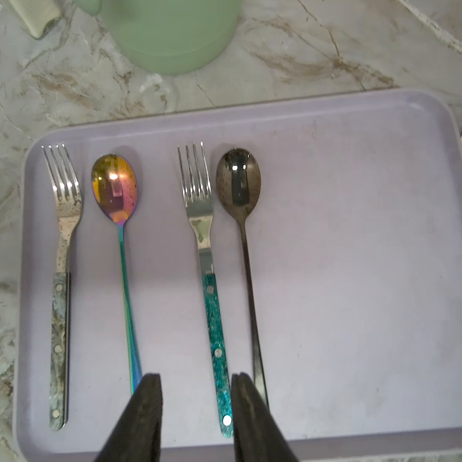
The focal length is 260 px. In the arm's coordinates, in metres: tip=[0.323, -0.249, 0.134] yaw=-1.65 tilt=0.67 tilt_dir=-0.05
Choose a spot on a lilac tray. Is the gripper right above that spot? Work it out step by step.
Lilac tray: at (390, 361)
Where the gripper would land: (204, 332)
Offset right in the image ~ 0.145 m
Offset up in the image ~ -0.020 m
Image right, in the arm's axes = (cos(yaw), sin(yaw)) = (cos(-1.65), sin(-1.65)) = (-0.079, -0.997)
Image up, in the arm's axes = (-sin(yaw), cos(yaw)) = (0.997, -0.079)
Move = offset right * image right + offset up * image up = 0.145 * (-0.079, -0.997) + (-0.020) * (0.997, -0.079) = (-0.031, -0.143) m
Target = tip + move = (0.323, -0.249) + (-0.031, -0.143) = (0.292, -0.392) m
Distance to move = sqrt((-0.031)**2 + (-0.143)**2) = 0.146 m
Lined up (within 0.02 m)? 0.146 >= 0.02, so no
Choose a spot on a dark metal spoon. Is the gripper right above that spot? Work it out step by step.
Dark metal spoon: at (239, 174)
Where the gripper would land: (204, 332)
Offset right in the image ~ 0.030 m
Offset up in the image ~ 0.120 m
Image right, in the arm's axes = (cos(yaw), sin(yaw)) = (cos(-1.65), sin(-1.65)) = (-0.079, -0.997)
Image up, in the arm's axes = (-sin(yaw), cos(yaw)) = (0.997, -0.079)
Move = offset right * image right + offset up * image up = 0.030 * (-0.079, -0.997) + 0.120 * (0.997, -0.079) = (0.117, -0.039) m
Target = tip + move = (0.323, -0.249) + (0.117, -0.039) = (0.440, -0.288) m
Distance to move = sqrt(0.117**2 + (-0.039)**2) = 0.123 m
Lined up (within 0.02 m)? 0.123 >= 0.02, so no
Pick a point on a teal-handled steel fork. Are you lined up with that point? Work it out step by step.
Teal-handled steel fork: at (195, 185)
Where the gripper would land: (204, 332)
Offset right in the image ~ -0.007 m
Offset up in the image ~ 0.119 m
Image right, in the arm's axes = (cos(yaw), sin(yaw)) = (cos(-1.65), sin(-1.65)) = (-0.079, -0.997)
Image up, in the arm's axes = (-sin(yaw), cos(yaw)) = (0.997, -0.079)
Move = offset right * image right + offset up * image up = -0.007 * (-0.079, -0.997) + 0.119 * (0.997, -0.079) = (0.119, -0.002) m
Target = tip + move = (0.323, -0.249) + (0.119, -0.002) = (0.442, -0.251) m
Distance to move = sqrt(0.119**2 + (-0.002)**2) = 0.119 m
Lined up (within 0.02 m)? 0.119 >= 0.02, so no
